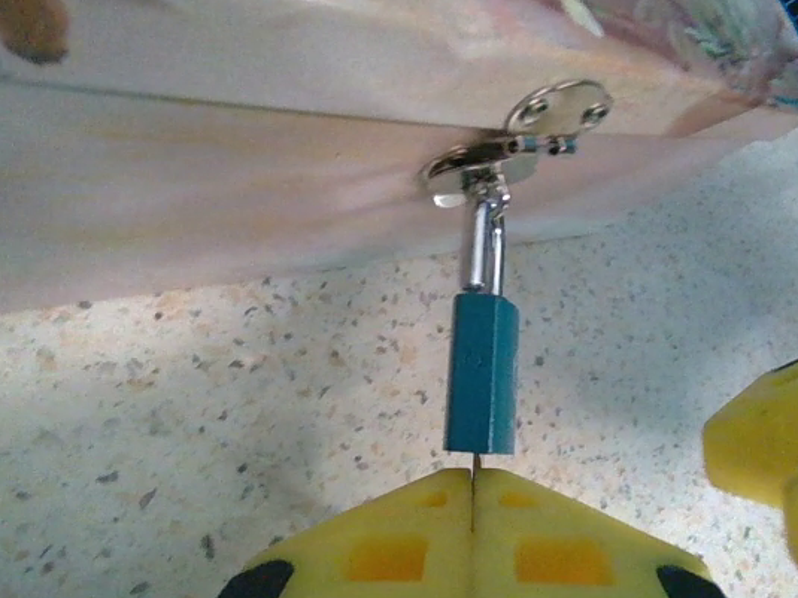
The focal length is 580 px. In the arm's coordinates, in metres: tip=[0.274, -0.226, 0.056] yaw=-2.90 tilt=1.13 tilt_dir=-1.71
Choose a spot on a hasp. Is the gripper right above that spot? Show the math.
Hasp: pixel (513, 154)
Going straight down, the gripper lands at: (345, 529)
Gap right in the picture ~ -0.010 m, ignoring height (the point only appears right of the landing spot because of the viewpoint)
Gap up in the picture ~ 0.051 m
Picture right, in the arm's axes = (cos(yaw), sin(yaw)) = (cos(-2.90), sin(-2.90)) = (-0.971, -0.239)
Picture up, in the arm's axes = (-sin(yaw), cos(yaw)) = (0.239, -0.971)
Move = gap right * picture right + gap up * picture up = -0.010 * (-0.971, -0.239) + 0.051 * (0.239, -0.971) = (0.022, -0.047) m
Target = tip + move = (0.274, -0.226) + (0.022, -0.047) = (0.296, -0.273) m
Length of the move = sqrt(0.022**2 + (-0.047)**2) = 0.052 m
Lined up (within 0.02 m)? 0.052 >= 0.02, so no
